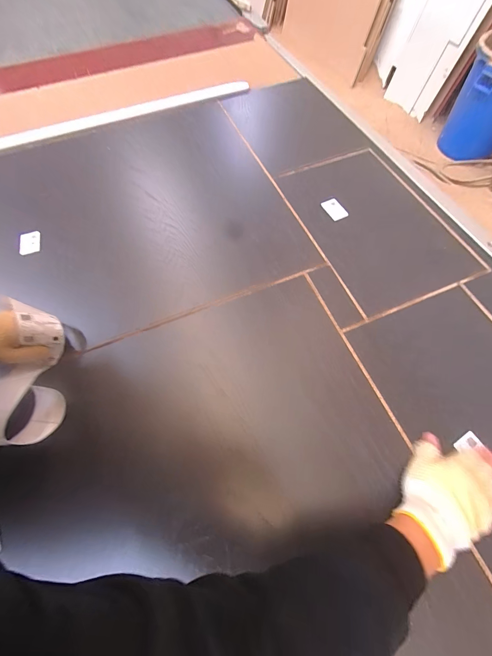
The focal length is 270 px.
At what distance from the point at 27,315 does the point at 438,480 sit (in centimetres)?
68.3

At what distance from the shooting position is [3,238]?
631 millimetres

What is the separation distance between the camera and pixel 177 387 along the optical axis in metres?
0.499

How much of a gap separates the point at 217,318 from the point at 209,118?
0.721 metres

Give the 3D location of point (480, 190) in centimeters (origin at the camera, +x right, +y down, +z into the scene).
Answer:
(143.9, -85.0, 160.7)

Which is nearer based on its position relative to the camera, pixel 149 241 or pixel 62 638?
pixel 62 638

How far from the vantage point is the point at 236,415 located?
482mm

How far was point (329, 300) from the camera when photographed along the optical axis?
0.552 m

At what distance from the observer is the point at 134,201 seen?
667mm

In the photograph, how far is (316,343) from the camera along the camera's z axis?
50.6 centimetres

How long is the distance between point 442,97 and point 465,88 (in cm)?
22.9

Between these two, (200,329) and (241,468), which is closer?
(241,468)

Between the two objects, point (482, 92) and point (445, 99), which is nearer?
point (482, 92)

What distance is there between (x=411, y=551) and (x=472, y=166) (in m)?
2.282

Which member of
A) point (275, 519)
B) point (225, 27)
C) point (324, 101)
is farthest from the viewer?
point (225, 27)

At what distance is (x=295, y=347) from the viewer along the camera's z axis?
0.506 meters

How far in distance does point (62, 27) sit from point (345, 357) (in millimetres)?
1754

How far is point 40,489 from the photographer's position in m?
0.396

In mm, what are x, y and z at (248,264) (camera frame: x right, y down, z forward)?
(5, -136, 574)

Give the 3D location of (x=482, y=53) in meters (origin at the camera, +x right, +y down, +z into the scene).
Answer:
(1.308, -1.518, 1.418)

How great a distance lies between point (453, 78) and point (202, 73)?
66.93 inches

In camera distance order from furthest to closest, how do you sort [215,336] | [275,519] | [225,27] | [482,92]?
[482,92] > [225,27] > [215,336] > [275,519]

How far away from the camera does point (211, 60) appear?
1005 mm
